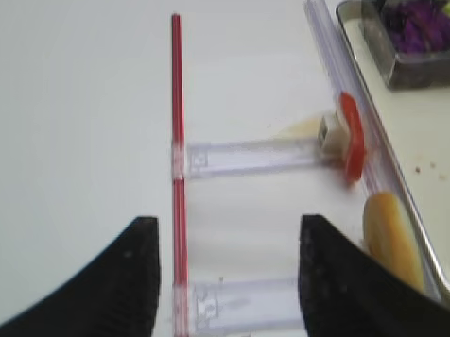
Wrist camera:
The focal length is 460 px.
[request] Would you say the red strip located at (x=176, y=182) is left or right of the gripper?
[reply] left
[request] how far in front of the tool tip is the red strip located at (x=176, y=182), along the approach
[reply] approx. 26.4 cm
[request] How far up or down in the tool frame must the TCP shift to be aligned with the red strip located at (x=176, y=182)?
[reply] down: 11.2 cm
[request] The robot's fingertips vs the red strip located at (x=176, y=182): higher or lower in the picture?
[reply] lower
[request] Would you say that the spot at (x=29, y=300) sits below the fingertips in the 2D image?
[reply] yes
